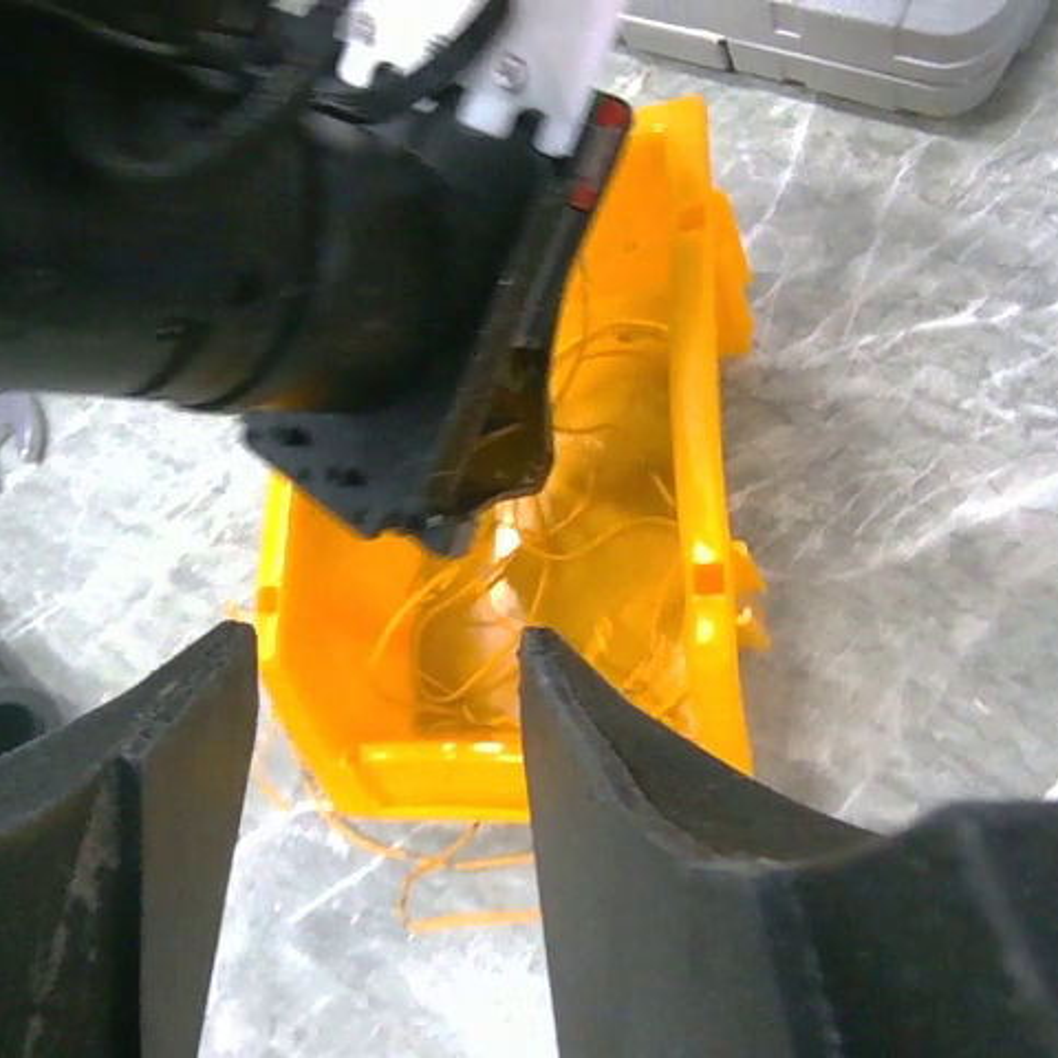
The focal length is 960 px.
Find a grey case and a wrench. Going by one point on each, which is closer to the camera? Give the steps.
Grey case: pixel (913, 56), depth ≈ 26.1 cm
Wrench: pixel (9, 417), depth ≈ 42.4 cm
Compare the depths: 26.1 < 42.4
Answer: grey case
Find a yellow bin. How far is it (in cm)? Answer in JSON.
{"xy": [607, 560], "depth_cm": 29.5}
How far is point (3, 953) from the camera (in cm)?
6.0
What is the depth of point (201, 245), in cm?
13.8
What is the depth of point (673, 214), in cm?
23.3
